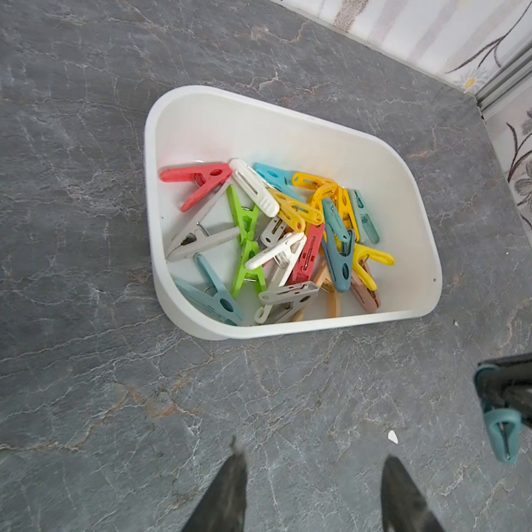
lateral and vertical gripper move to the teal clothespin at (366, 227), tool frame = Right: 6.0 centimeters and down: 3.8 centimeters.
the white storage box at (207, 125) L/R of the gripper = Left.
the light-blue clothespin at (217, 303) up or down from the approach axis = Down.
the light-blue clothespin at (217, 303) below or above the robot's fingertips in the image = Above.
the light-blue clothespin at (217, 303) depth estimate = 24.5 centimeters.
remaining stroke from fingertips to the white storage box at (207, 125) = 21.2 centimeters.
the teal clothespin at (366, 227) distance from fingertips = 29.5 centimeters.
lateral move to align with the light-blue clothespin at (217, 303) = Left: 6.5 centimeters.
